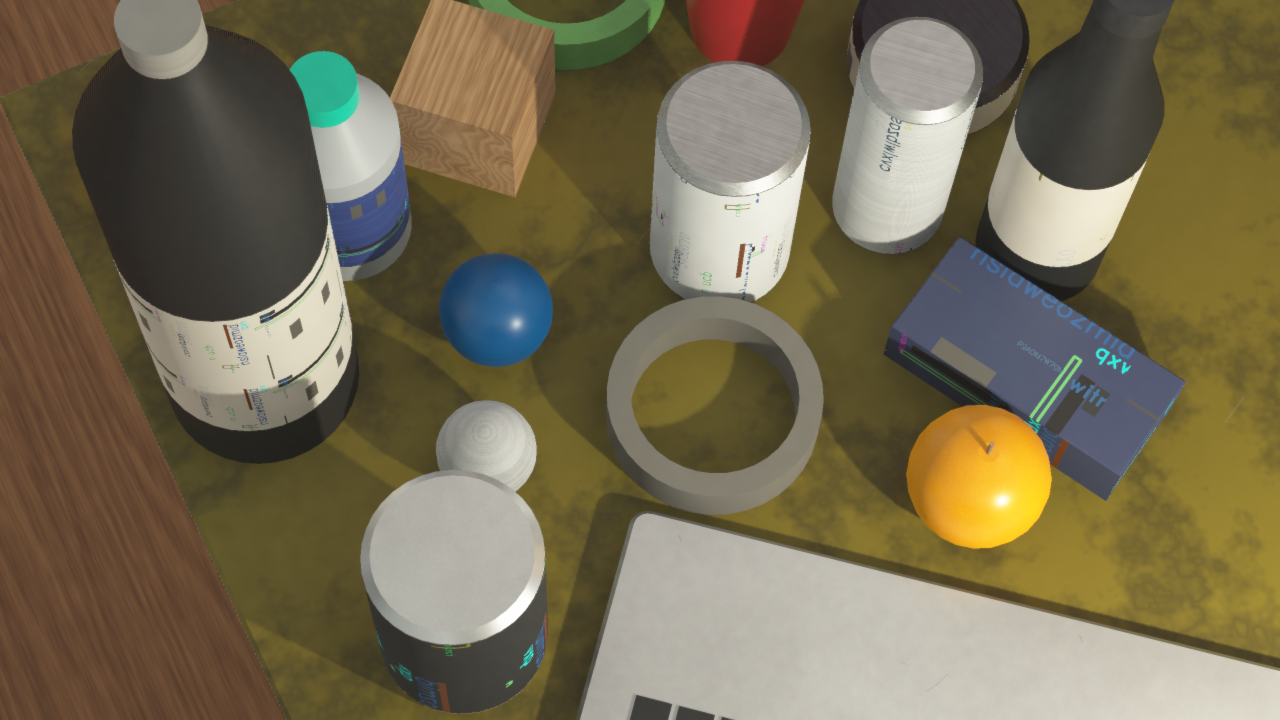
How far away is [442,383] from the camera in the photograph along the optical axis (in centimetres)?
113.6

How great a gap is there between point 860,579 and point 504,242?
23.5 cm

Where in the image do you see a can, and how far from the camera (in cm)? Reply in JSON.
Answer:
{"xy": [905, 133], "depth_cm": 105.7}

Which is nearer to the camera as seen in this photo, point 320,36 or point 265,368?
point 265,368

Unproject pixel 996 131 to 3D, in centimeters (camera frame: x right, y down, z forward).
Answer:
(17.3, -11.1, 119.6)

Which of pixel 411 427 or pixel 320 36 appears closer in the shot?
pixel 411 427

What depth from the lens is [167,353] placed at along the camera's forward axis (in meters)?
1.024

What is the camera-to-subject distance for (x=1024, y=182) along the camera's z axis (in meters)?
1.073

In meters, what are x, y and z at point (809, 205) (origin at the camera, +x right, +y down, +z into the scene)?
(0.081, -0.074, 1.177)

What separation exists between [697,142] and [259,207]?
0.220 meters

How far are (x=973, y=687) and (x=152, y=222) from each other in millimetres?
412

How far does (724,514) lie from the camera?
111.3cm

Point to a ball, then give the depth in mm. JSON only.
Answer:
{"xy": [495, 310], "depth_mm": 1097}

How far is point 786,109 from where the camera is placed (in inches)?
41.66

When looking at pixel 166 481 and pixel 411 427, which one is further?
pixel 166 481

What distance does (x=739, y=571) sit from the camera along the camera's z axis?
109.0cm

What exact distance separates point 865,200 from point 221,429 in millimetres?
307

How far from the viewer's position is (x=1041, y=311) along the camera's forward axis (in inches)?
44.11

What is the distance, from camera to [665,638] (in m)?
1.077
